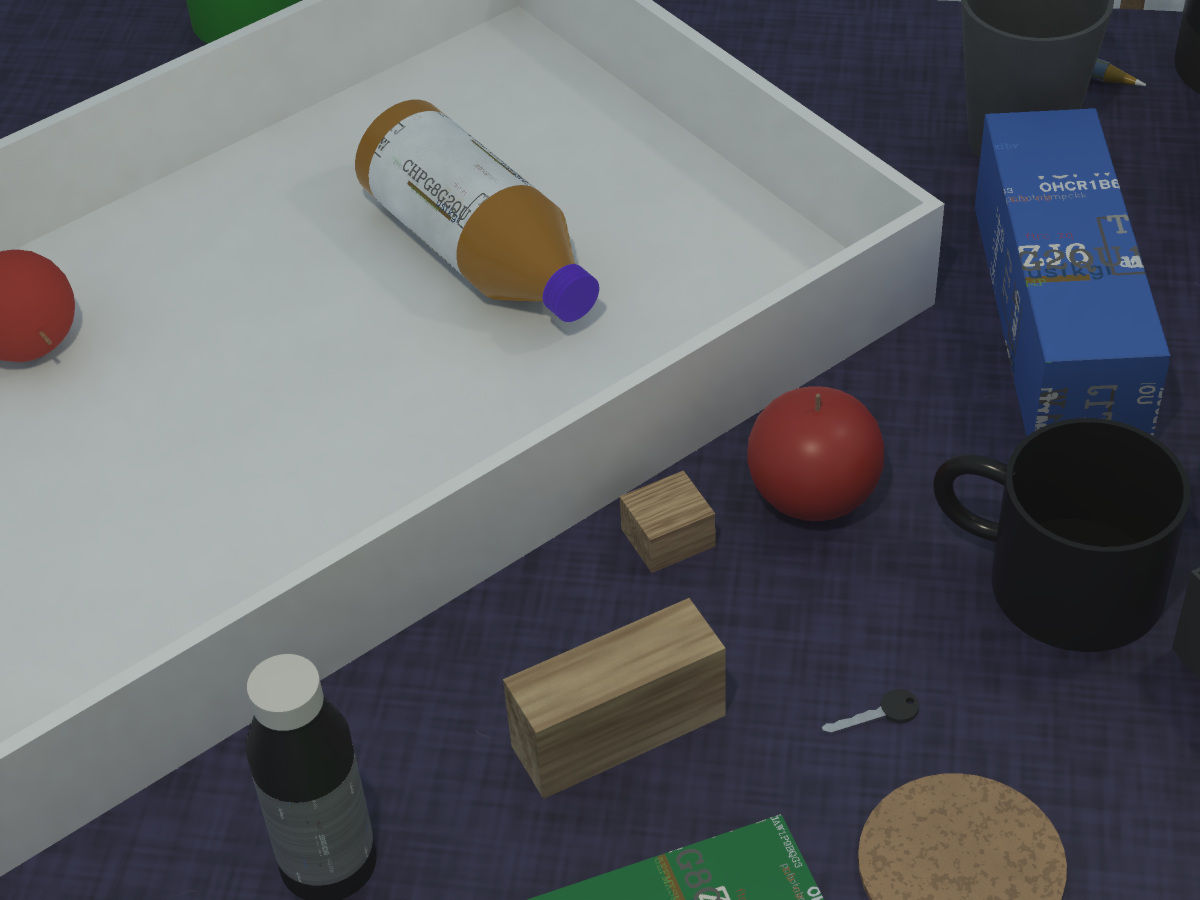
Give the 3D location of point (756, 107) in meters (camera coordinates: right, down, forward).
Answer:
(0.093, -0.203, 1.249)

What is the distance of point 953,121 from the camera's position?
132.6cm

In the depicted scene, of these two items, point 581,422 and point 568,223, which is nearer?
point 581,422

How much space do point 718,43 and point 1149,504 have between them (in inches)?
19.28

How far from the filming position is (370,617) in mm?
1043

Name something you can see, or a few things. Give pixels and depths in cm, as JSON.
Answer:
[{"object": "key", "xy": [888, 710], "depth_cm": 101.5}, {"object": "box", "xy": [1067, 272], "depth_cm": 112.1}]

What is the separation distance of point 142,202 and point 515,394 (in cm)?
29.4

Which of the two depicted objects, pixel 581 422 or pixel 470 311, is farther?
pixel 470 311

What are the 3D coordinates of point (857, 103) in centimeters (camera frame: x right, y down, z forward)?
(16.4, -22.0, 134.2)

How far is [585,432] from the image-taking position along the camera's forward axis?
1.068 m

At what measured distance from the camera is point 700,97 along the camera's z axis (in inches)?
50.97

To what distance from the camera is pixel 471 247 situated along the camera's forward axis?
118.6 centimetres

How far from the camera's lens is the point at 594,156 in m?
1.313

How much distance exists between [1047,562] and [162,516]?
1.513ft

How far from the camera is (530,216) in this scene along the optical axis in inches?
46.54

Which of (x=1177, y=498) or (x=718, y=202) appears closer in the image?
(x=1177, y=498)

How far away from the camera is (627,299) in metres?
1.222

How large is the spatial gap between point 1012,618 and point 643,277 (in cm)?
31.7
